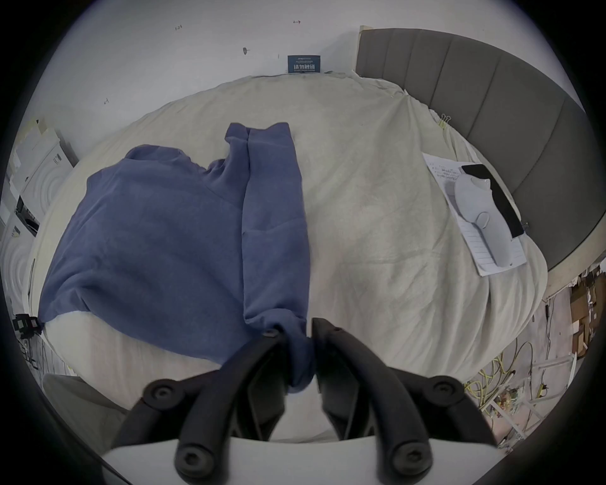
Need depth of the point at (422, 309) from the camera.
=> 12.7 cm
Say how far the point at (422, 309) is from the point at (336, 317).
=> 7.7 cm
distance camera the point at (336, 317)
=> 12.8 cm
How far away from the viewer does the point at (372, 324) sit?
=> 12.4 cm
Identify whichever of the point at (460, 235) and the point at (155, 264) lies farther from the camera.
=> the point at (460, 235)
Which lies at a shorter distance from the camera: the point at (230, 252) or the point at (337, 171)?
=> the point at (230, 252)
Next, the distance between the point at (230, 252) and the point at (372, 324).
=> 13.2 cm
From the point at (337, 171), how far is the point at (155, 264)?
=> 22.2 cm
